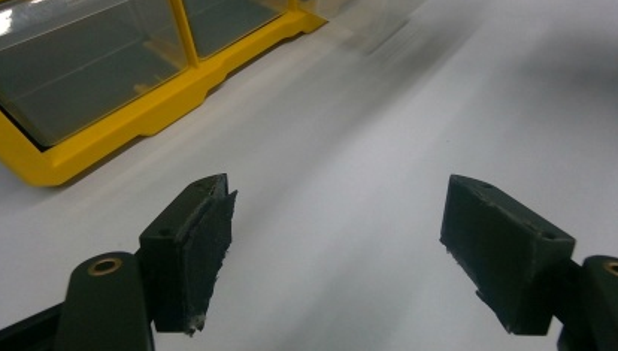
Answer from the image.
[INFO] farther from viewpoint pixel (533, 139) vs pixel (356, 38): Pixel (356, 38).
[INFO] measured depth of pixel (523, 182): 9.0 in.
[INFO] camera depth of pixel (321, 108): 10.7 in.
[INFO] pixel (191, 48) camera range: 9.8 in.
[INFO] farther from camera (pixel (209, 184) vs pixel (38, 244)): Pixel (38, 244).
